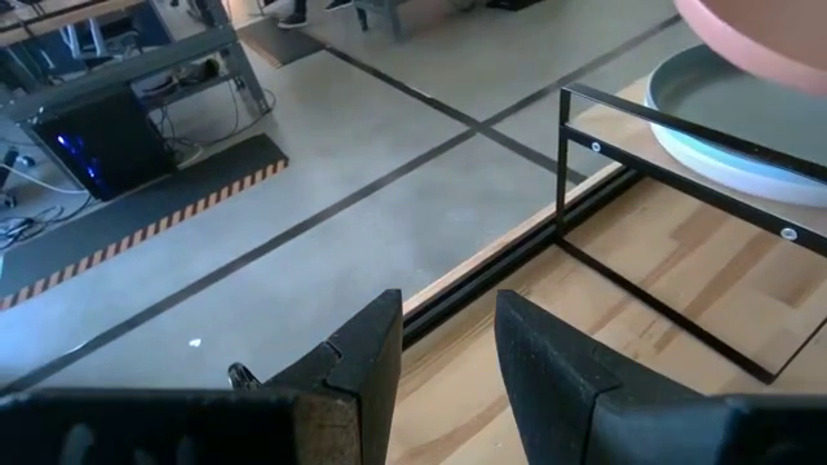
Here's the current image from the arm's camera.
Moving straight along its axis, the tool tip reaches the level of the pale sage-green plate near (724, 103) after 23.3 centimetres.
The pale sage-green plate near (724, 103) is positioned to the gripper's right.
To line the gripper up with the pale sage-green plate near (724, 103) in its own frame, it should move 22.2 centimetres right and 4.2 centimetres up.
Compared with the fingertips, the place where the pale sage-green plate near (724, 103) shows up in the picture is higher.
